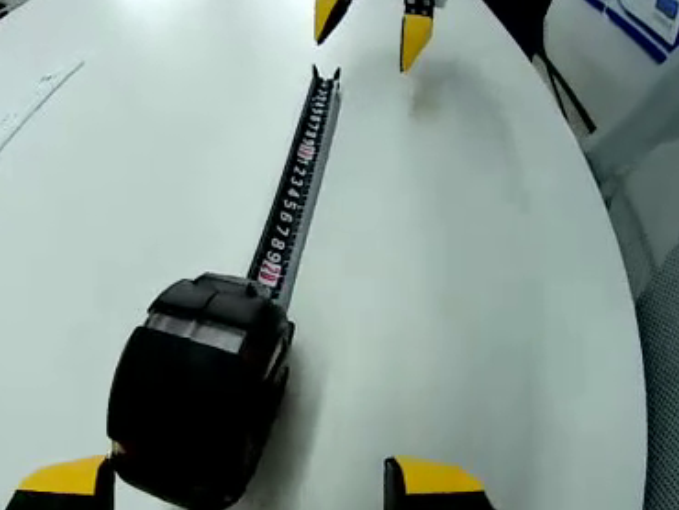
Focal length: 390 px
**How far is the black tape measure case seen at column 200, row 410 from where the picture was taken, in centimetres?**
9.6 centimetres.

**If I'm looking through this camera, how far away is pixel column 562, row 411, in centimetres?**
18.6 centimetres.

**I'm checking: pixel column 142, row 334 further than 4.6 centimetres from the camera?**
Yes.

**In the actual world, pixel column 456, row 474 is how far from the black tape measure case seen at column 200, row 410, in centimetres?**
7.5 centimetres.

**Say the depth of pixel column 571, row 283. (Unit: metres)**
0.240 metres.

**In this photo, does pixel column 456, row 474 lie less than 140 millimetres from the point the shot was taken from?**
Yes.

